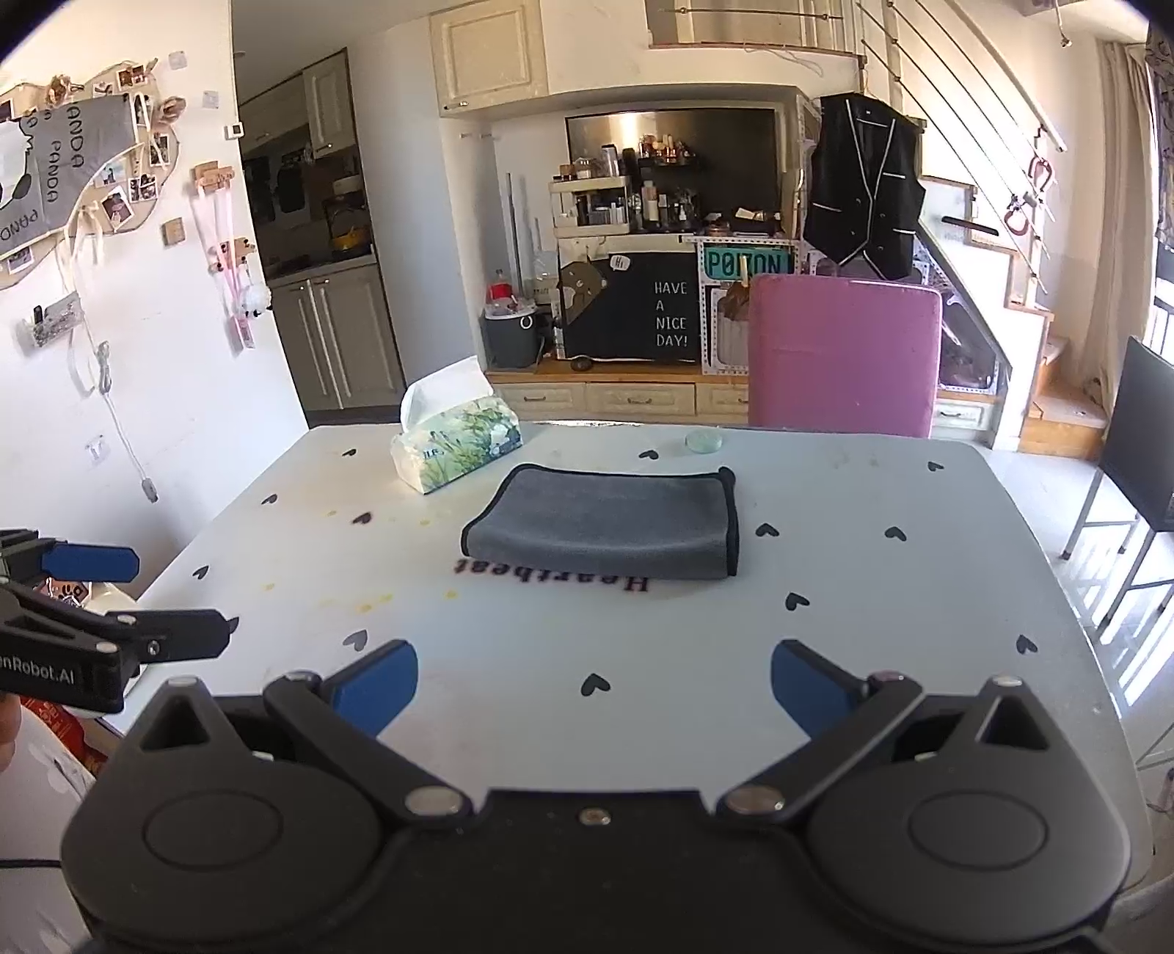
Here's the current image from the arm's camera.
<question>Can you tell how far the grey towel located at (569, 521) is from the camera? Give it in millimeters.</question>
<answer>It's roughly 640 millimeters from the lens.</answer>
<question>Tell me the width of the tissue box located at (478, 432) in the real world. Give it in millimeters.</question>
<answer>Somewhere near 95 millimeters.</answer>
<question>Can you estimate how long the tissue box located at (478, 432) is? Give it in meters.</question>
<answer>Somewhere around 0.192 meters.</answer>
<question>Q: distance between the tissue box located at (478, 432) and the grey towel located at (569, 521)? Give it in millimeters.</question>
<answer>About 223 millimeters apart.</answer>
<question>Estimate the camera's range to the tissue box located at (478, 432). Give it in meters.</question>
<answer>It's 0.765 meters away.</answer>
